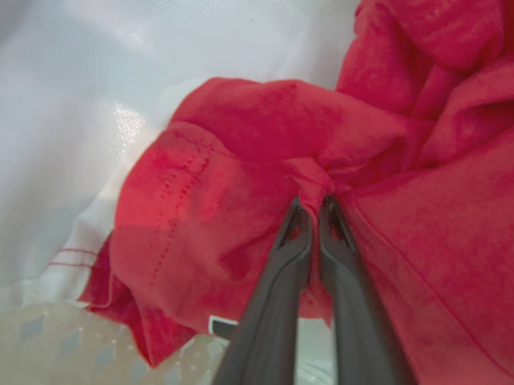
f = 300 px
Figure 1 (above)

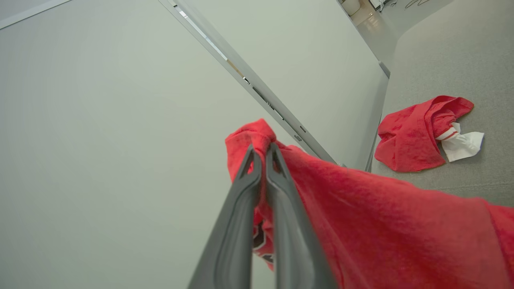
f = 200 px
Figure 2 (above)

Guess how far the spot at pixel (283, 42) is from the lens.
About 0.855 meters
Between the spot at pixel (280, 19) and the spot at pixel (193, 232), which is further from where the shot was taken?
The spot at pixel (280, 19)
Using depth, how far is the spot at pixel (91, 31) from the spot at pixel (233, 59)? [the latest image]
About 0.395 meters
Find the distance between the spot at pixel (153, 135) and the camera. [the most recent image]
About 0.479 meters
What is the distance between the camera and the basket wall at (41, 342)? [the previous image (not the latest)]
About 0.108 meters
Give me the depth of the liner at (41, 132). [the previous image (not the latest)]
About 0.101 meters
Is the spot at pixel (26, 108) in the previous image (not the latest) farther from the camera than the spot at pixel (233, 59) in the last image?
No
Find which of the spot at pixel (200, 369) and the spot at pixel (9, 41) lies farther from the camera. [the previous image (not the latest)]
The spot at pixel (200, 369)
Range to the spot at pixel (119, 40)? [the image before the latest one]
About 0.106 meters
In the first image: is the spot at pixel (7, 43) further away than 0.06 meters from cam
Yes
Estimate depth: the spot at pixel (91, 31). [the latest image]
About 0.452 meters
